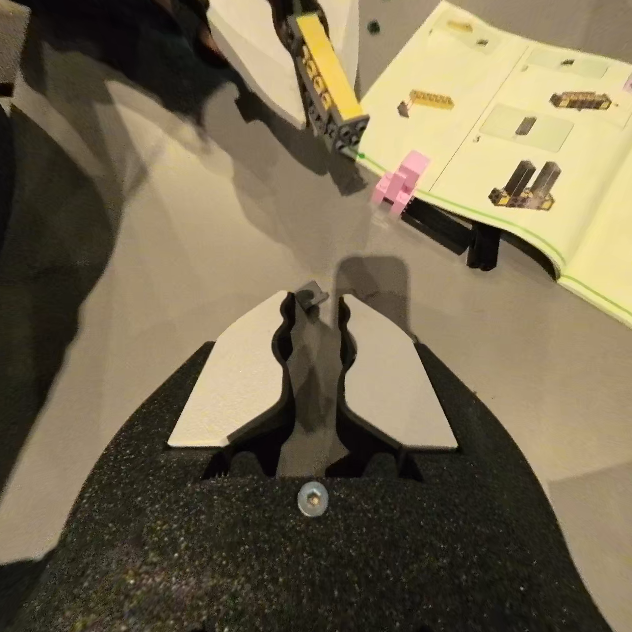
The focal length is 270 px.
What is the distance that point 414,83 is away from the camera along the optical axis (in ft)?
0.696

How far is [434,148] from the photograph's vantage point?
199mm

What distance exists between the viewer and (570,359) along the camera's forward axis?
17.1 cm

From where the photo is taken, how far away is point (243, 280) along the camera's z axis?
0.180 metres

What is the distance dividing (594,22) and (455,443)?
38.5 cm

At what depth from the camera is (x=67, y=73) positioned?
211 millimetres

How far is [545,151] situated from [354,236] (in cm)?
14.6

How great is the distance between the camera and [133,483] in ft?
0.180

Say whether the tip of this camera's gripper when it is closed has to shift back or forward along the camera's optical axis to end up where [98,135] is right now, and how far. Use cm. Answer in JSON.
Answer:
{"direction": "forward", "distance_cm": 5.7}

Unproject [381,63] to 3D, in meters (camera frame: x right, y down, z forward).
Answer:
(0.054, -0.206, 0.216)

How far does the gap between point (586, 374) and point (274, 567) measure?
0.220m

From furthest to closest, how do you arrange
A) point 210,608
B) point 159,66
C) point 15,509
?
1. point 159,66
2. point 15,509
3. point 210,608

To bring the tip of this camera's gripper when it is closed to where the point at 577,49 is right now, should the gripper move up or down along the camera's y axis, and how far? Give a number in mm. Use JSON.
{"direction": "up", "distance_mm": 212}

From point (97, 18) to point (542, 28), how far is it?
1.227ft

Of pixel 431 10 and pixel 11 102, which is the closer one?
pixel 11 102

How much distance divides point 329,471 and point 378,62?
1.009ft

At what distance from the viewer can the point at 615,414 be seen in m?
0.164

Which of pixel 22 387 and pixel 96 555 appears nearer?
pixel 96 555

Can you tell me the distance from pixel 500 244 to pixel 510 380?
9.4cm

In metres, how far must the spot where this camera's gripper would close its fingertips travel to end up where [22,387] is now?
0.190

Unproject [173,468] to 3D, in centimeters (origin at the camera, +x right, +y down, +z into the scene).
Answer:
(-3.1, 3.3, 5.8)

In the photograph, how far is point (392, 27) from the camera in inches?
8.80

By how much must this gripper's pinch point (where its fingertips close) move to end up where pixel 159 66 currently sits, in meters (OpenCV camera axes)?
(-0.126, -0.191, 0.070)

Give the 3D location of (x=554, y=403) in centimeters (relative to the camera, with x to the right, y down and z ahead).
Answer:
(14.9, 5.5, 16.5)

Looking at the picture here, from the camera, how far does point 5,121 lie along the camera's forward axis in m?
0.198

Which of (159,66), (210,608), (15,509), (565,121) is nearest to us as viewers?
(210,608)

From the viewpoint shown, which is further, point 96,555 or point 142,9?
point 142,9
